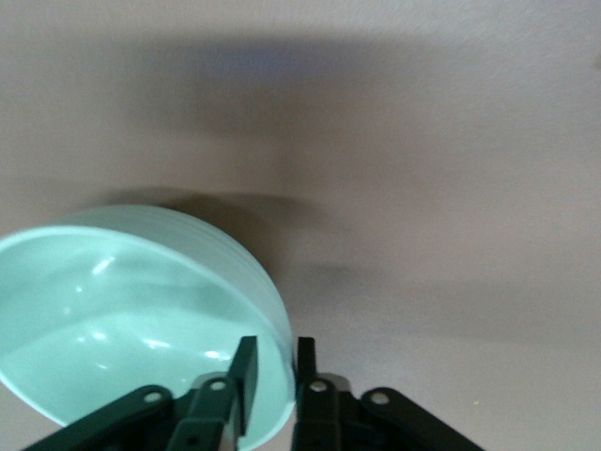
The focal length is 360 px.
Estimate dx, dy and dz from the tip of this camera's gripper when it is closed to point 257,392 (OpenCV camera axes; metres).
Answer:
(-0.011, 0.022, 0.014)

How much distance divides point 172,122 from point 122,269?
8.5 centimetres

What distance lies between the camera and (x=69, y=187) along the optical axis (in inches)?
6.89

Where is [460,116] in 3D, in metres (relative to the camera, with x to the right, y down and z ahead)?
(0.061, -0.043, 0.139)

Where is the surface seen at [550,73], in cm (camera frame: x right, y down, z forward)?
(8.9, -5.5, 12.9)

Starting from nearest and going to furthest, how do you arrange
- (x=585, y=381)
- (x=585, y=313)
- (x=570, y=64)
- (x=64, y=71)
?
1. (x=570, y=64)
2. (x=64, y=71)
3. (x=585, y=313)
4. (x=585, y=381)

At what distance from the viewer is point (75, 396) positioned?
17.7cm

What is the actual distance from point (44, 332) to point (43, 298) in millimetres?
17

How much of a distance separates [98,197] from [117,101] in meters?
0.051

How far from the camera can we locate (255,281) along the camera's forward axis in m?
0.142

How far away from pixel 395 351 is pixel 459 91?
139 millimetres

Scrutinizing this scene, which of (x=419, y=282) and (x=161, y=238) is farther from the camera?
(x=419, y=282)

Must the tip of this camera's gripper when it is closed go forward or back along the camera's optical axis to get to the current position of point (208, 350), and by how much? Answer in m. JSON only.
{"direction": "forward", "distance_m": 0.042}

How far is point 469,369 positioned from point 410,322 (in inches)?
1.92

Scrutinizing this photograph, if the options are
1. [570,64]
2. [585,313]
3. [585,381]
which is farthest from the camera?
[585,381]

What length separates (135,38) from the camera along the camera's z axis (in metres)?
0.139

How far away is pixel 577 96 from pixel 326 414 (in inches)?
5.53

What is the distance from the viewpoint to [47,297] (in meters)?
0.170

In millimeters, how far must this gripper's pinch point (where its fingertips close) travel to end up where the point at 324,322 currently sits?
43

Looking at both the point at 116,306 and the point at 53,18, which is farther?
the point at 116,306

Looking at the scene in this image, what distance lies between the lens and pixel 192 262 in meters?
0.125

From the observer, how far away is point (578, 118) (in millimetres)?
135

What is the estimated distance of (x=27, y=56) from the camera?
0.147 m

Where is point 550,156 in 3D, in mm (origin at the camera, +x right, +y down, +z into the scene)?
(98, -28, 142)

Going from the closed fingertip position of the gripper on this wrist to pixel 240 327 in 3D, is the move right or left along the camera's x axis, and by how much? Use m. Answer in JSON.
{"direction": "left", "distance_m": 0.023}

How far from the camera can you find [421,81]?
135mm

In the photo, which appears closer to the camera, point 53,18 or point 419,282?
point 53,18
